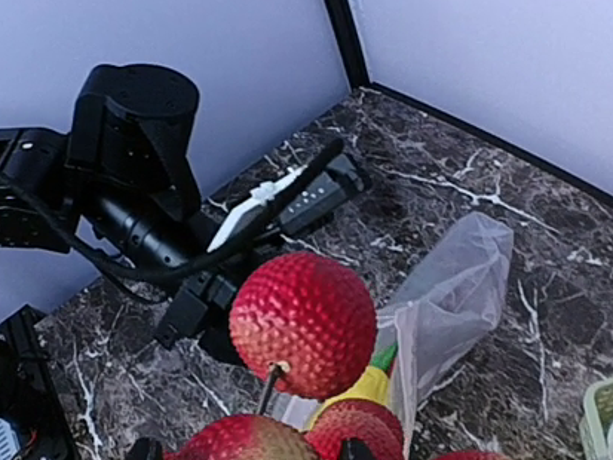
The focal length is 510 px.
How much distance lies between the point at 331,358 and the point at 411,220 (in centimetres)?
56.8

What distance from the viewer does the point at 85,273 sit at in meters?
0.797

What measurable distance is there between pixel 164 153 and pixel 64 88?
46.3 centimetres

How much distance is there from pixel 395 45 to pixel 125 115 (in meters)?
0.649

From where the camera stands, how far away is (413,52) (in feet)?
2.555

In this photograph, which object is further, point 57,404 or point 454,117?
point 454,117

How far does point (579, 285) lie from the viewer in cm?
52.7

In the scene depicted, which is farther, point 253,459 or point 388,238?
point 388,238

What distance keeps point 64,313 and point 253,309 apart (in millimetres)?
707

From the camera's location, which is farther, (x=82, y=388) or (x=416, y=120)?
(x=416, y=120)

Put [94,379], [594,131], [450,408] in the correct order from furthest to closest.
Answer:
1. [94,379]
2. [594,131]
3. [450,408]

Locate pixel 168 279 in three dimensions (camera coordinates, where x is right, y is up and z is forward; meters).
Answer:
(-0.080, -0.029, 0.287)

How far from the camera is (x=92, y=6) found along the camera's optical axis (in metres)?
0.601

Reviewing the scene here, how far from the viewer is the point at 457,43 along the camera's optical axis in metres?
0.684

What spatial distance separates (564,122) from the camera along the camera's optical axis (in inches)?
24.01

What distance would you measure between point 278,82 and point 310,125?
0.306ft

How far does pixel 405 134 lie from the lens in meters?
0.776

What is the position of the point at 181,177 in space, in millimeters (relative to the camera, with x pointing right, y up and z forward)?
(-75, 32, 300)

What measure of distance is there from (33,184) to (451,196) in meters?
0.531

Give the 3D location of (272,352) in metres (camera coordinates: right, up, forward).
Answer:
(-0.008, -0.028, 0.115)

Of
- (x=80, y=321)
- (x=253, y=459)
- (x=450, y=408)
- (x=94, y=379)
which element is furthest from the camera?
(x=80, y=321)

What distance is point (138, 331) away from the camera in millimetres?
658

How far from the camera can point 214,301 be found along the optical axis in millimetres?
273
